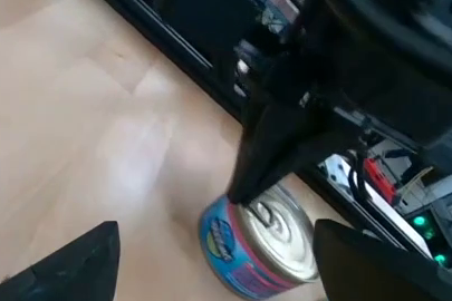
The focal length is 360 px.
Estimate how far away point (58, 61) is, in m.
0.265
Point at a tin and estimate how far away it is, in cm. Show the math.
Pixel: (255, 236)
Edges: (250, 204), (269, 297)
Span in the image = √((269 − 250)² + (297 − 204)²) = 95 px
Real span ≈ 6.3 cm
Distance = focal length × real span ÷ span in the image = 360 × 6.3 ÷ 95 = 23.9 cm
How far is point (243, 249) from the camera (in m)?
0.227
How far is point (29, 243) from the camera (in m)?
0.170
